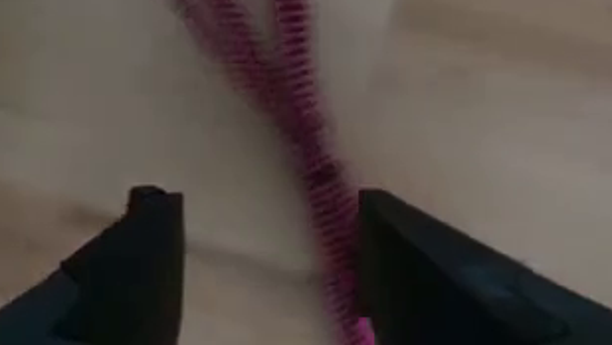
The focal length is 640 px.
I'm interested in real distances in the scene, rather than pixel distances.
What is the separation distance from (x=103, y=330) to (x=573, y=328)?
0.045 meters

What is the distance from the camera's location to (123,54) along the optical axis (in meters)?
0.148

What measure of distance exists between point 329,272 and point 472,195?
3.9 centimetres

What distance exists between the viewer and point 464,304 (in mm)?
74

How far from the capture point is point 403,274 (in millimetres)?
89

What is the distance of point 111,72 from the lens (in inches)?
5.88

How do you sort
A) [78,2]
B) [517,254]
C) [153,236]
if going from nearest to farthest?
[153,236], [78,2], [517,254]

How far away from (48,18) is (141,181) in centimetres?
4.6

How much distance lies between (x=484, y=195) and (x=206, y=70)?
7.3 cm

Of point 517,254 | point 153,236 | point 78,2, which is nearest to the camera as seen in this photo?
point 153,236

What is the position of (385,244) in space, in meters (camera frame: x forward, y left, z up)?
(0.094, -0.011, -0.010)

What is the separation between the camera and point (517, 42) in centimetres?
15.3

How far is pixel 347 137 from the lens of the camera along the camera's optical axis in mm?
156

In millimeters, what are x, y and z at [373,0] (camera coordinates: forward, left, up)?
(148, -15, 40)

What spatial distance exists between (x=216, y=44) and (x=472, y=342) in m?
0.097

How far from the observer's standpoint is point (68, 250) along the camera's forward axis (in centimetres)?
16.1

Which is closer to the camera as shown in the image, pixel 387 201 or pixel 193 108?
pixel 387 201

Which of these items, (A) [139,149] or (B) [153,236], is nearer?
(B) [153,236]

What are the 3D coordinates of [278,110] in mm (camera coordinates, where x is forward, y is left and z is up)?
(152, 7, 15)

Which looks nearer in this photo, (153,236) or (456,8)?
(153,236)

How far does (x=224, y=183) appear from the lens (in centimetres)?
15.8

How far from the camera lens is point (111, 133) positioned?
0.153m

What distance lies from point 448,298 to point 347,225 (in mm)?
83
